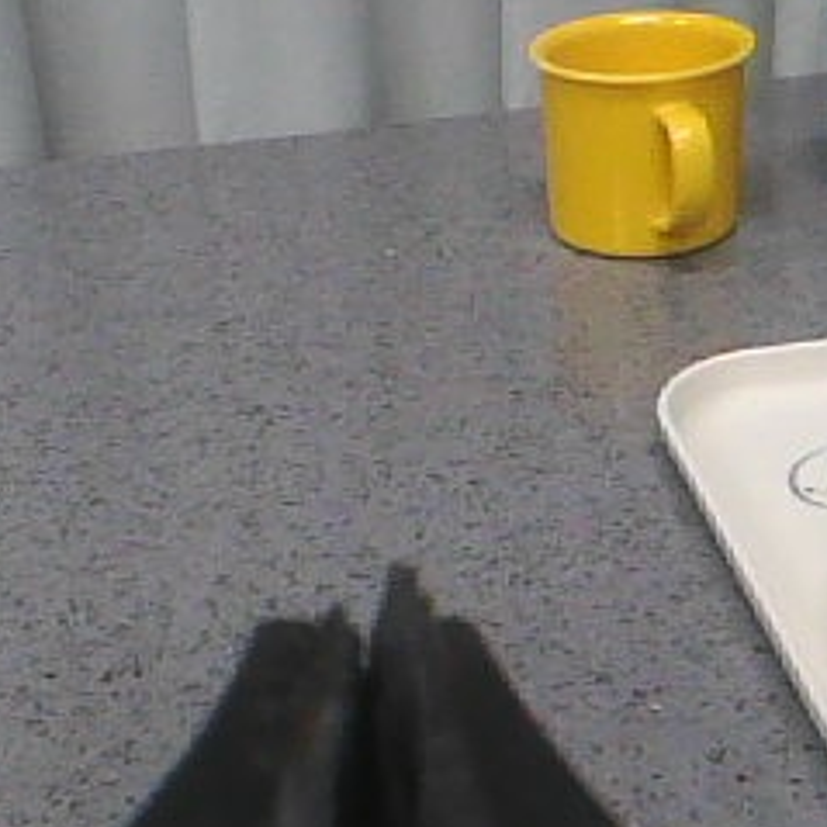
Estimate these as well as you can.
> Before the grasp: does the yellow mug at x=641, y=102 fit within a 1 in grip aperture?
no
